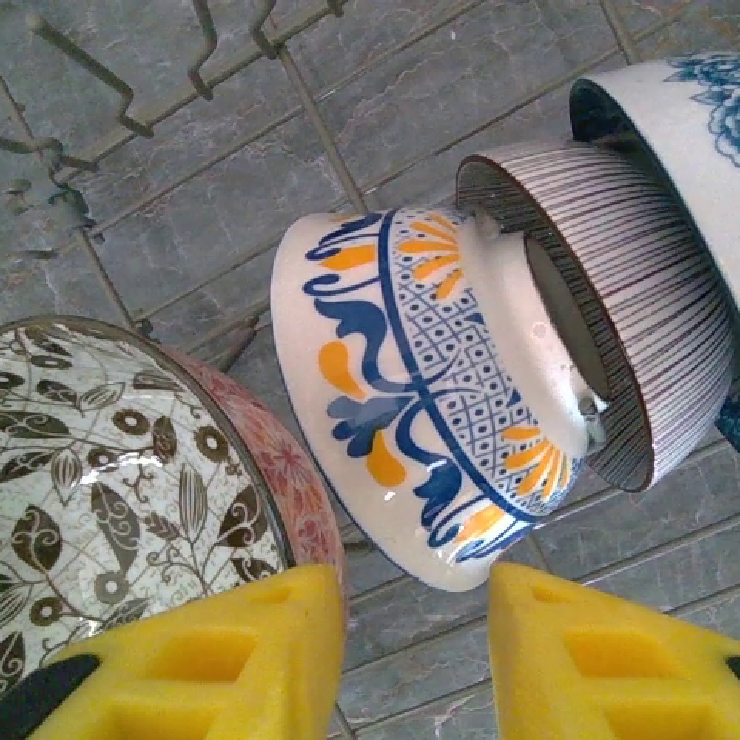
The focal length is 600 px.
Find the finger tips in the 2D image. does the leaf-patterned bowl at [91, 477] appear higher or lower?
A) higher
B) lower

A) higher

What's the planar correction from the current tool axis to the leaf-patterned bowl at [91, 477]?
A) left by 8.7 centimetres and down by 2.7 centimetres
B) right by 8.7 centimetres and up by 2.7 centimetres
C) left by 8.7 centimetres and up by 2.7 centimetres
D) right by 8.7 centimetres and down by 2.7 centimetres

A) left by 8.7 centimetres and down by 2.7 centimetres

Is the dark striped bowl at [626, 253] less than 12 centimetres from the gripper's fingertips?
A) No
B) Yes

B) Yes

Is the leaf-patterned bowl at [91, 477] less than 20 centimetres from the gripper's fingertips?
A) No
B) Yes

B) Yes

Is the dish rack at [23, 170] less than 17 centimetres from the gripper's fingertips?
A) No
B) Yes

A) No

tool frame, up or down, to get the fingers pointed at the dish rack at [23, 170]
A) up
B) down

A) up

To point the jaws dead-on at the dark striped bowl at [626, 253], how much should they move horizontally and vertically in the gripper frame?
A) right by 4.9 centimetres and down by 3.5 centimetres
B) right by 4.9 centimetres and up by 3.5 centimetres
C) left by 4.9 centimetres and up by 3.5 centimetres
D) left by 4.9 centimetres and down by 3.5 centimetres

B) right by 4.9 centimetres and up by 3.5 centimetres

